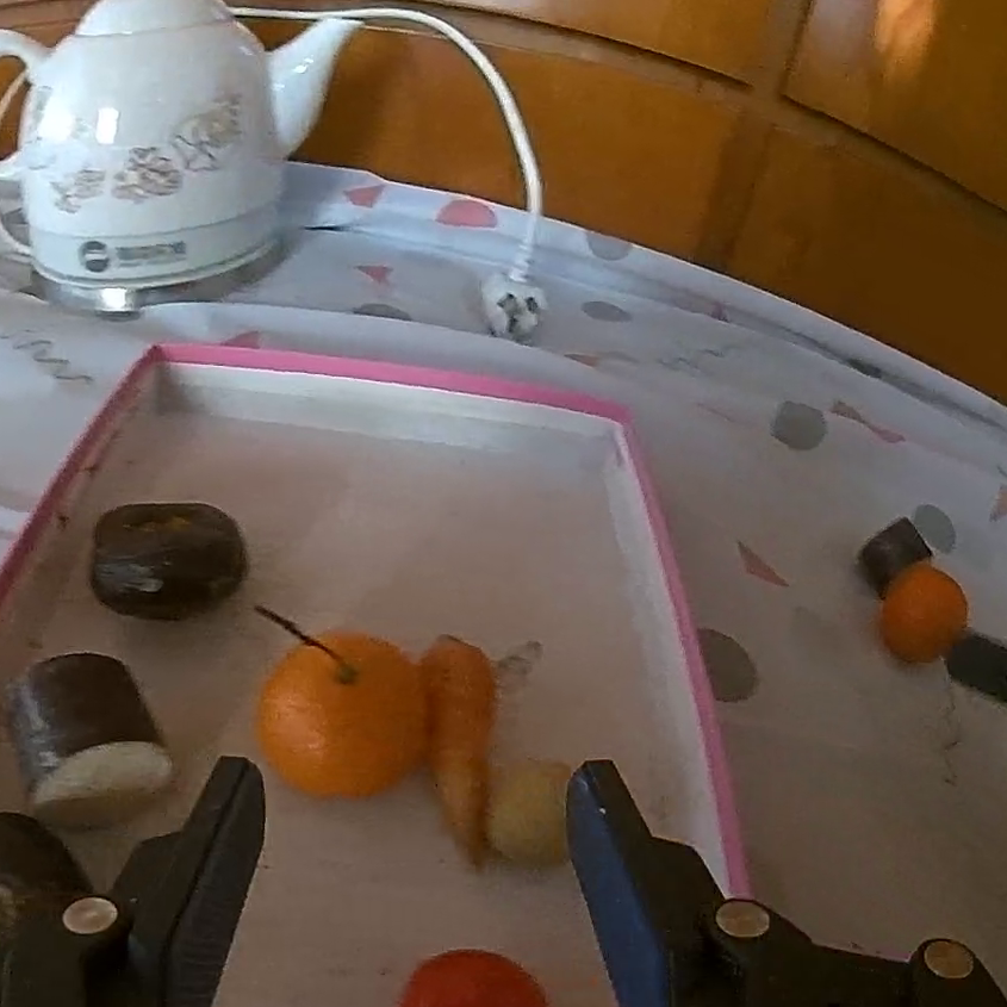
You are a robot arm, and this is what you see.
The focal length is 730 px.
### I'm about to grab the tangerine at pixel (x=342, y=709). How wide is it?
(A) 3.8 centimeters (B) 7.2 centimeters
A

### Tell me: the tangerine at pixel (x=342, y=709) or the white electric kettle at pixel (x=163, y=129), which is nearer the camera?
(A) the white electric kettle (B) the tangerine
B

